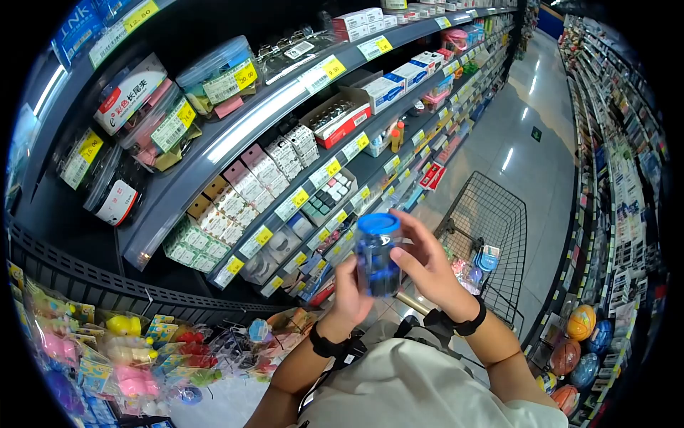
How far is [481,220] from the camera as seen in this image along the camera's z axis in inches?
42.69

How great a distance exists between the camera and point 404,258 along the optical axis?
10.41 inches

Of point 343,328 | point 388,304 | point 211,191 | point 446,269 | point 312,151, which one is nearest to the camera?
point 446,269

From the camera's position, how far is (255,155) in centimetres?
42.2

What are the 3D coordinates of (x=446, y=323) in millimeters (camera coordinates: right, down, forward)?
(180, 181, 307)

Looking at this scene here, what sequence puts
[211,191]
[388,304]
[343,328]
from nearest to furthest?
1. [343,328]
2. [211,191]
3. [388,304]

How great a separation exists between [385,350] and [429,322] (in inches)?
4.06

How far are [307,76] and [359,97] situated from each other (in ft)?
0.911

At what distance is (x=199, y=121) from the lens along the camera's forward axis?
0.262 metres

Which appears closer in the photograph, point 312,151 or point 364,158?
point 312,151

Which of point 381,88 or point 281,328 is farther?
point 281,328

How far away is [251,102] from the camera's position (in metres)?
0.273

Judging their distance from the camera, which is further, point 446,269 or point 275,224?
point 275,224

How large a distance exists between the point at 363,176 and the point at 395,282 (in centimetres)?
51.6

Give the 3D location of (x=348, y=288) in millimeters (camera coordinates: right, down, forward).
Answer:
(14, 107, 312)

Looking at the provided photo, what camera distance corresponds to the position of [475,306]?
264mm

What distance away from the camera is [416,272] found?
0.259 m

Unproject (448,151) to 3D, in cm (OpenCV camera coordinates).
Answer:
(79.7, -47.2, 142.5)

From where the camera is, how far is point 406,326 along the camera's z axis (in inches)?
17.63

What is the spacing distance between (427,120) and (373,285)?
2.654 ft

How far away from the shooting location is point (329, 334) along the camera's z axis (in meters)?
0.327

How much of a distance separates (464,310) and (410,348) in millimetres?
128

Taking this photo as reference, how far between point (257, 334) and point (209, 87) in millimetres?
577
